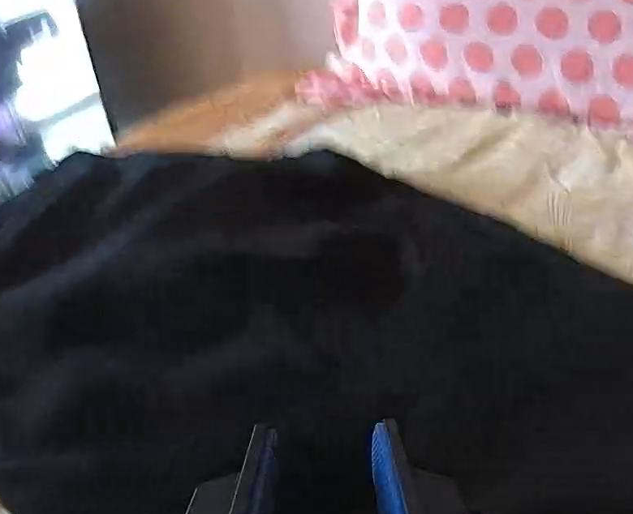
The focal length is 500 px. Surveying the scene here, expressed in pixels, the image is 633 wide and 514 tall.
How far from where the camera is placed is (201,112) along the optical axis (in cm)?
55.9

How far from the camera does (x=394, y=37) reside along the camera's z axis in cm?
44.7

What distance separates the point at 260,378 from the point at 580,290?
0.440 feet

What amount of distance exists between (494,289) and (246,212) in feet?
0.45

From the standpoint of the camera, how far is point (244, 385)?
17.7 cm

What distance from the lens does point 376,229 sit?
24.0 cm

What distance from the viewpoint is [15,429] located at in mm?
169

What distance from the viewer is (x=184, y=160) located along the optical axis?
33.5 centimetres

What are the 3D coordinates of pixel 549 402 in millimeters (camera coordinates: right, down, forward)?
(78, 47, 148)

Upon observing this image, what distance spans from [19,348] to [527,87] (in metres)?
0.41

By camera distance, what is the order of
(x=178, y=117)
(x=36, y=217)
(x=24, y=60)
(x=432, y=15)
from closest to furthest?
(x=36, y=217), (x=432, y=15), (x=178, y=117), (x=24, y=60)

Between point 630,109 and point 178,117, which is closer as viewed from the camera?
point 630,109

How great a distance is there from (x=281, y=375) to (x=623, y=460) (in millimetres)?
123

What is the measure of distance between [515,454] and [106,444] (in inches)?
5.54

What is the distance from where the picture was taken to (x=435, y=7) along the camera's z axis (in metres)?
0.41

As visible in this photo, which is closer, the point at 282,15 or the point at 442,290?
the point at 442,290

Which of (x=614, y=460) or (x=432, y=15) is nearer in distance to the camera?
(x=614, y=460)

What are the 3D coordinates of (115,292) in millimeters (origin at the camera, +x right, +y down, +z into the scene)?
(-98, 16, 230)

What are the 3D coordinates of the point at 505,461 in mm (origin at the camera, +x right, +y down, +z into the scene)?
(57, 61, 134)

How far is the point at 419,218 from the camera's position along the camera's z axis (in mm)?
242

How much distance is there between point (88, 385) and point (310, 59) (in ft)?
2.03

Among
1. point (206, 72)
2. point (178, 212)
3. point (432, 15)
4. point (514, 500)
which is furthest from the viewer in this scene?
point (206, 72)

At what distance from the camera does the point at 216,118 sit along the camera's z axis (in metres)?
0.52
